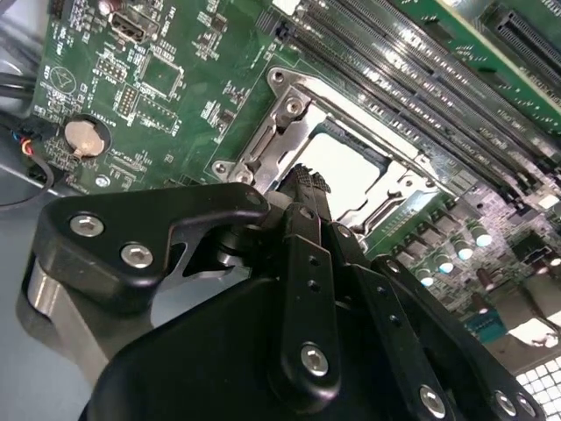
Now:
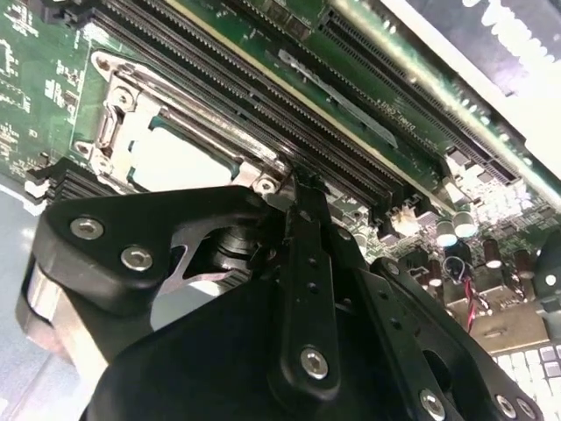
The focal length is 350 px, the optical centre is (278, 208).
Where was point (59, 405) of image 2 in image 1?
out of view
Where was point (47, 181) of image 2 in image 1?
hidden
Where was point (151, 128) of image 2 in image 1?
[311, 136]
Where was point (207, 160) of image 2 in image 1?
[360, 161]
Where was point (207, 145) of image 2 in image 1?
[362, 147]
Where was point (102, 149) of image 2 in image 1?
[248, 164]
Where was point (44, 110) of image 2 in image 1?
[192, 131]
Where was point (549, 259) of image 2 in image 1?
out of view
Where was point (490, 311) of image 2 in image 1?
out of view
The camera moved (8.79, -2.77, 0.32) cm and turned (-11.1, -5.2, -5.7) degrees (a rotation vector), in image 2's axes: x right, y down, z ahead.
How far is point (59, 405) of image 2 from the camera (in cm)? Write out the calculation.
Match in image 1: out of view, so can't triangulate
Estimated depth ≈ 17.0 cm
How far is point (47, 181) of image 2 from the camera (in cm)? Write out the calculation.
Match in image 1: hidden, so can't triangulate
Estimated depth ≈ 18.0 cm
